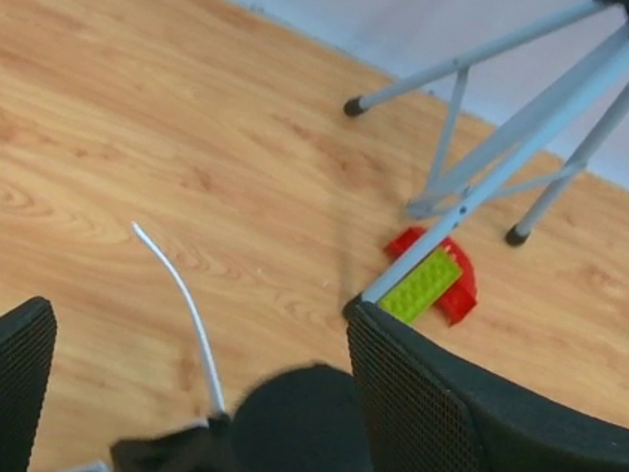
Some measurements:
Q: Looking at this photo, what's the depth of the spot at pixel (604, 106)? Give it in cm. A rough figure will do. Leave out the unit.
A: 79
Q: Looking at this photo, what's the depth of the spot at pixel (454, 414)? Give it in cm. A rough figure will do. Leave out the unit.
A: 9
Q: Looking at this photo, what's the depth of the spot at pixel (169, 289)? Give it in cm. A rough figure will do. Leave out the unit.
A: 52
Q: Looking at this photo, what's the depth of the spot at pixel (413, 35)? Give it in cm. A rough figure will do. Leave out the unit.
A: 76
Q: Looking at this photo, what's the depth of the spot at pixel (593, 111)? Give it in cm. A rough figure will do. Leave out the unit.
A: 80
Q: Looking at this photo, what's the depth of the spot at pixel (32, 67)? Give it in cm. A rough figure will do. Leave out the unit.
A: 56
